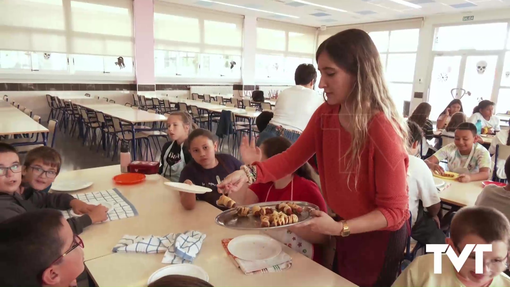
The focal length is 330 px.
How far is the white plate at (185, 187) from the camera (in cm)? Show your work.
Edge pixels: (164, 183), (212, 190)
True span ≈ 21.0 cm
Span in the image = √((212 - 164)² + (190 - 183)²) = 49 px
Distance from the camera = focal length · true span / span in the image = 330 · 21.0 / 49 = 141.4 cm
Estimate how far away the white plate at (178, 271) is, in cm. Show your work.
Edge pixels: (148, 277), (208, 275)
True span ≈ 20.4 cm
Span in the image = √((208 - 148)² + (277 - 275)²) = 60 px
Distance from the camera = focal length · true span / span in the image = 330 · 20.4 / 60 = 112.2 cm
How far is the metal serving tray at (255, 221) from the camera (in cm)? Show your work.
Edge pixels: (216, 216), (318, 209)
True span ≈ 37.8 cm
Span in the image = √((318 - 216)² + (216 - 209)²) = 102 px
Distance from the camera = focal length · true span / span in the image = 330 · 37.8 / 102 = 122.3 cm
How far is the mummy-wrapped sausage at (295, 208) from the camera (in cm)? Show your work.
Edge pixels: (286, 203), (301, 212)
True span ≈ 6.7 cm
Span in the image = √((301 - 286)² + (212 - 203)²) = 17 px
Distance from the camera = focal length · true span / span in the image = 330 · 6.7 / 17 = 130.1 cm
